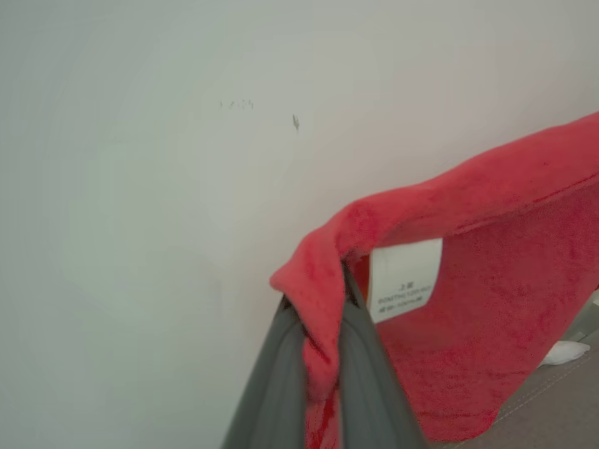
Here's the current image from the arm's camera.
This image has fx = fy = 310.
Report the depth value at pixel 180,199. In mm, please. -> 194
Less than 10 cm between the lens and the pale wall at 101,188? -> No
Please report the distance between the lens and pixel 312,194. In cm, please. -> 21.5
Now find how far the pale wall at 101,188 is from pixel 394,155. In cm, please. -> 19.0
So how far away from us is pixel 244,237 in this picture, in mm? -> 215
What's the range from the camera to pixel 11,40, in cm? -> 19.9
